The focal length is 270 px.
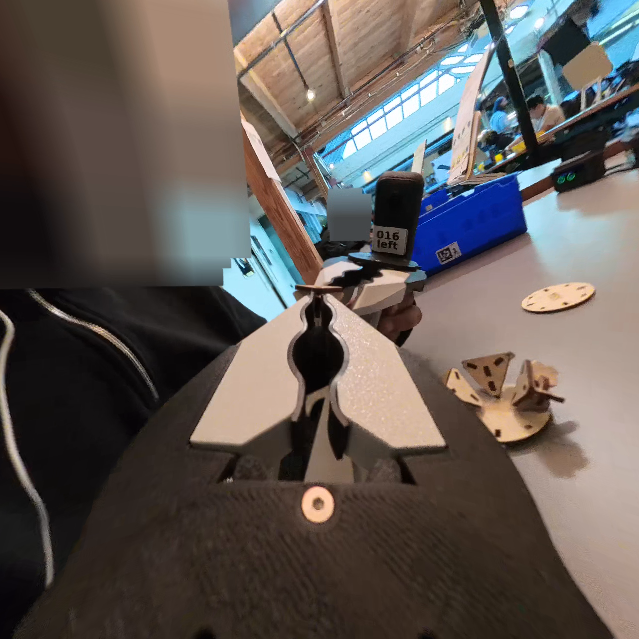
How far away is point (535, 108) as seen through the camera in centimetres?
311.0

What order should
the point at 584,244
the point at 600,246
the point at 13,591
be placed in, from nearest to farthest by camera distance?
the point at 13,591 < the point at 600,246 < the point at 584,244

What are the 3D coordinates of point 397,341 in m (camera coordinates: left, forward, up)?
(-0.086, 0.295, -0.024)

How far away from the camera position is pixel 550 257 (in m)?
0.346

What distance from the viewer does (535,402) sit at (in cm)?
15.4

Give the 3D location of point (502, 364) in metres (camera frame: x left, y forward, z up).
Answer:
(-0.122, 0.179, -0.030)

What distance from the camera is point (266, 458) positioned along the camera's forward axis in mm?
69

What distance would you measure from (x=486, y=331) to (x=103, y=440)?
0.335 m

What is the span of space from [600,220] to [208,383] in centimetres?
52.9

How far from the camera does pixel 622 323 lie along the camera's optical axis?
193 mm

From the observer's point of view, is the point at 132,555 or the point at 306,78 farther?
the point at 306,78

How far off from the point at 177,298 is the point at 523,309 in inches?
14.59

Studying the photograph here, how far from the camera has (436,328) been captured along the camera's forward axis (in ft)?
1.087

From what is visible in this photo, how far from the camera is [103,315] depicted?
0.723ft

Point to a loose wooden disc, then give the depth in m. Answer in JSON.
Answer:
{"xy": [557, 297], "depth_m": 0.257}

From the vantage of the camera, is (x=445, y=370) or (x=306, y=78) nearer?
(x=445, y=370)

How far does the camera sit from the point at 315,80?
459.1 cm

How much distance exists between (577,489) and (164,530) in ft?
0.554
